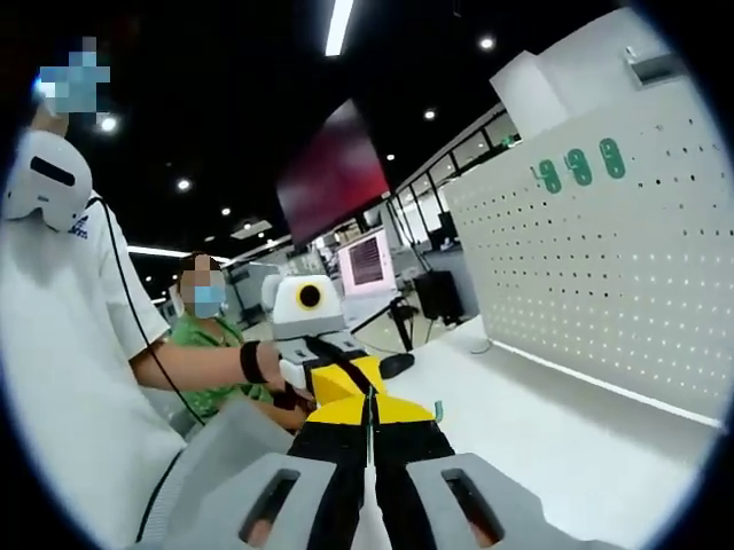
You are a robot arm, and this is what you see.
Looking at the white table at <551, 424> and the spot at pixel <457, 227>, what sits nearer the lens is the white table at <551, 424>.
Measured from the camera, the closer of the spot at pixel <491, 276> and the spot at pixel <304, 293> is the spot at pixel <304, 293>.
The spot at pixel <332, 477> is at a depth of 1.9 inches.
From the lens, the spot at pixel <493, 102> is about 98.6 inches away.
The z-distance from the camera to the spot at pixel <465, 304> is 98.7 inches.
The segment joining the spot at pixel <457, 227> and the white table at <551, 424> has a length of 16.6 inches.
